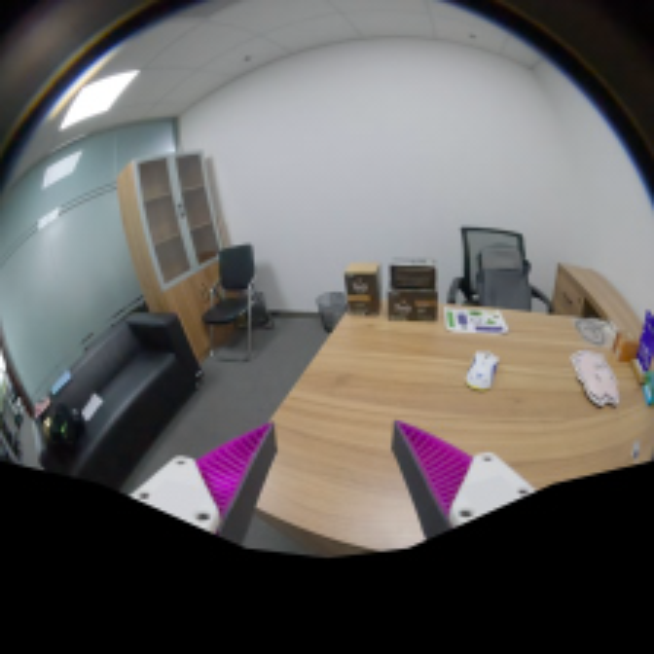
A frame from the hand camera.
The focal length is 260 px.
the office chair located at (x=500, y=270) to the small white mouse located at (x=483, y=372) depth separation (metres): 0.65
depth reading for the shelf located at (x=170, y=220) (metres): 1.65
point (x=205, y=395) z-depth (metres): 1.65
greater camera distance (the wooden table located at (x=381, y=395), point (x=226, y=199)): point (x=226, y=199)
point (x=456, y=156) depth from viewpoint (metres): 1.30
point (x=182, y=296)/point (x=459, y=150) closer to camera: point (x=459, y=150)
front-most of point (x=392, y=407), point (x=156, y=421): point (x=392, y=407)
estimated 3D distance, point (x=182, y=296) to the office chair located at (x=500, y=270) (metres): 2.24
